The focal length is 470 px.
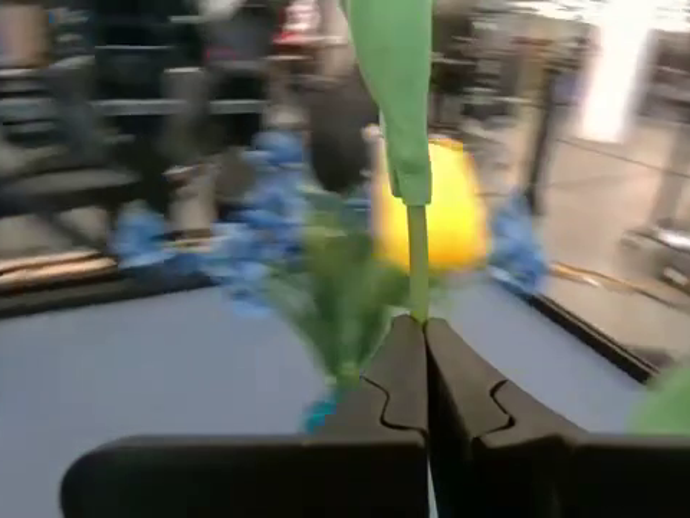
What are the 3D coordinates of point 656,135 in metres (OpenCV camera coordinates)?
(2.084, -0.822, 2.938)

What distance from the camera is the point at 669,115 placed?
2.770 metres

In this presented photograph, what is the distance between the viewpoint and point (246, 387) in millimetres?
517

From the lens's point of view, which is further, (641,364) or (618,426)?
(641,364)

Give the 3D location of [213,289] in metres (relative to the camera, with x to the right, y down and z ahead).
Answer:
(-0.195, 0.047, 0.713)

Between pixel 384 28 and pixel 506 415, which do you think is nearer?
pixel 506 415

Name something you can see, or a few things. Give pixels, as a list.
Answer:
- thin green stem [416, 266]

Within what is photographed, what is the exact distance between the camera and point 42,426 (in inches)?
18.21

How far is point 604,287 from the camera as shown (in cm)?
268.8

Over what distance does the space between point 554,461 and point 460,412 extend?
0.087ft

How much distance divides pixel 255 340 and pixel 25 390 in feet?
0.793

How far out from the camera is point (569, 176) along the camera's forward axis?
139.46 inches

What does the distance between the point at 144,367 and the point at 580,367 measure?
0.521 meters

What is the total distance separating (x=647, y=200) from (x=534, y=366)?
125.69 inches

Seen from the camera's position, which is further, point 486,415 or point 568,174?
point 568,174

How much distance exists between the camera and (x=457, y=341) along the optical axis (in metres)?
0.088

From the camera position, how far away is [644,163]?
9.995ft

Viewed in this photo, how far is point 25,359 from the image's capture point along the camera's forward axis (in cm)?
55.3
